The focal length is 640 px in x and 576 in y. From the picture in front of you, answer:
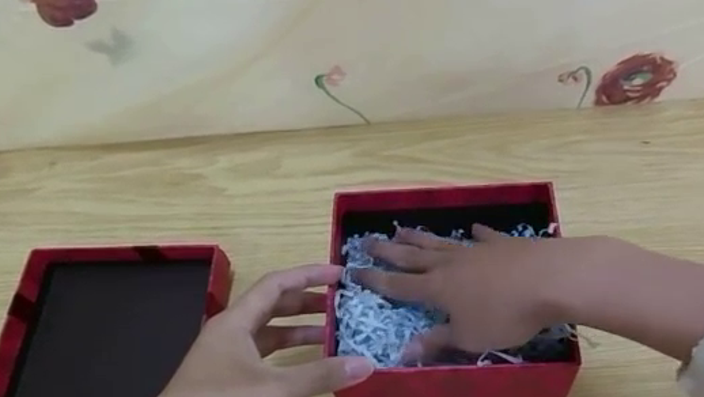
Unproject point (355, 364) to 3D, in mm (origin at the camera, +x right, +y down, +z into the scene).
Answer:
(2, 101, 345)

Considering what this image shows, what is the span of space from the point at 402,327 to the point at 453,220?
10.0cm

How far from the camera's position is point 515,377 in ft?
1.132

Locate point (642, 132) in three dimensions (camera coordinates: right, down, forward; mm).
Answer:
(254, -64, 565)

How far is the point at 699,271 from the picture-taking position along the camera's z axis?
0.265 meters

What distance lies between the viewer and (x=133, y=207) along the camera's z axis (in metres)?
0.592

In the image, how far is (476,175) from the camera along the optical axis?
0.556m

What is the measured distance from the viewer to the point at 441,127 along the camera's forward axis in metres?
0.610

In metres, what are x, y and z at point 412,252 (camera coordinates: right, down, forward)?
(0.039, 0.038, 0.410)

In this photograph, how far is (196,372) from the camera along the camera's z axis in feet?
1.018

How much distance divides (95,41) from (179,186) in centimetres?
14.0

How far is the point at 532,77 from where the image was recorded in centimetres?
58.2

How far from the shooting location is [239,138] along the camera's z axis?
0.643 metres

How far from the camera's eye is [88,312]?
1.805 feet

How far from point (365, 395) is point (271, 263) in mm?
173
